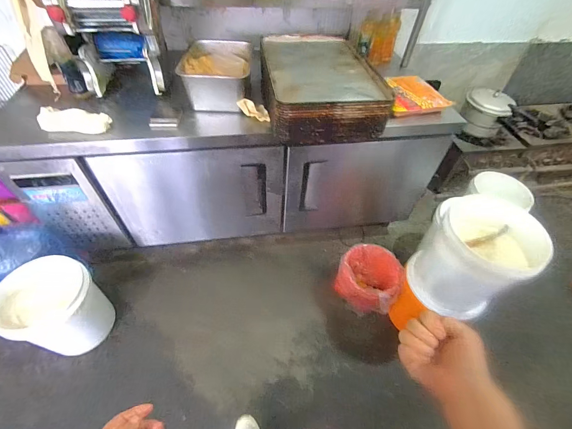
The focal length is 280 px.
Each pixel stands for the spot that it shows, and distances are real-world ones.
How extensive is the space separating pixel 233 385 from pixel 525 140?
225.8 centimetres

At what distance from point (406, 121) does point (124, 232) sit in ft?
4.512

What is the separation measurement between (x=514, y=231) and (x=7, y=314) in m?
1.843

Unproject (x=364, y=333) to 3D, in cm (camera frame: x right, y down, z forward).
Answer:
(37.6, 57.1, 135.2)

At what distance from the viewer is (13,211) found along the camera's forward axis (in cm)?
134.1

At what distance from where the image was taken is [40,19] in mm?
996

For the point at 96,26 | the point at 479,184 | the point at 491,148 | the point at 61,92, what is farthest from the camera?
the point at 491,148

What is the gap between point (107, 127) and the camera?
40.07 inches

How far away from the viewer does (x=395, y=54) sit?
1.475m

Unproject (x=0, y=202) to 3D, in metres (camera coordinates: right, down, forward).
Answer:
(-1.304, -0.053, 1.292)

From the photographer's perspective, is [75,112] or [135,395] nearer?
[75,112]

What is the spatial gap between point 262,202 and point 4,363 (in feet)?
4.225

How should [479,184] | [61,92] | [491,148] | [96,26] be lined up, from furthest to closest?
[491,148] → [479,184] → [61,92] → [96,26]

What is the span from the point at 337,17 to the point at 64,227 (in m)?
1.696

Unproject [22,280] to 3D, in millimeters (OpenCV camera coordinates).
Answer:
(-1010, 253, 1082)

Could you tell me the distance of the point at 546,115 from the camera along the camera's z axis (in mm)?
1934

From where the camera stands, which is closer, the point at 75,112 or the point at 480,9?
the point at 75,112

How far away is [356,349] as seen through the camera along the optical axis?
133.4cm

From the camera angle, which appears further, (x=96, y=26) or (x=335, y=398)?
(x=335, y=398)

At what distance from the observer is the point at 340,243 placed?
1.720 meters

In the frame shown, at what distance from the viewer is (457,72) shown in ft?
5.925

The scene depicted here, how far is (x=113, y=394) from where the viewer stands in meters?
1.179

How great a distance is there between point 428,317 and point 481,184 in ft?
4.815
